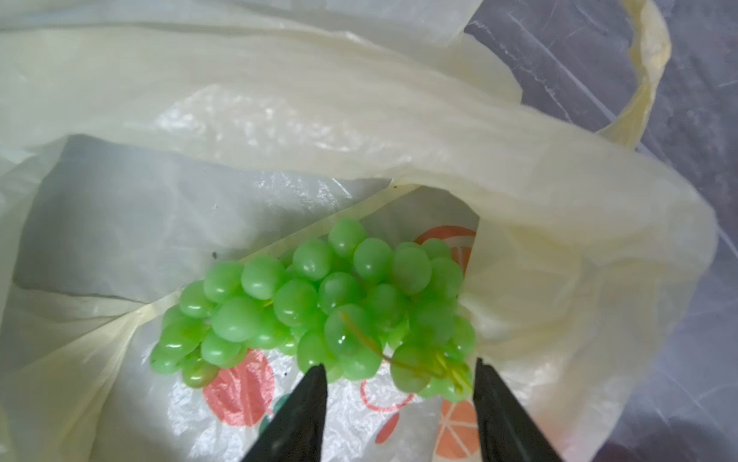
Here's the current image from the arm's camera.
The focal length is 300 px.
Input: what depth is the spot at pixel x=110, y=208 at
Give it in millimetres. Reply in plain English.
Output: In camera coordinates, the spot at pixel x=110, y=208 has a depth of 193 millimetres.
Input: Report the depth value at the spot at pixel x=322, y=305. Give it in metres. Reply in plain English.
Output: The spot at pixel x=322, y=305 lies at roughly 0.141 metres from the camera.
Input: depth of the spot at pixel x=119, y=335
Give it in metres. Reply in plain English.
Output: Looking through the camera, the spot at pixel x=119, y=335 is about 0.192 metres away.
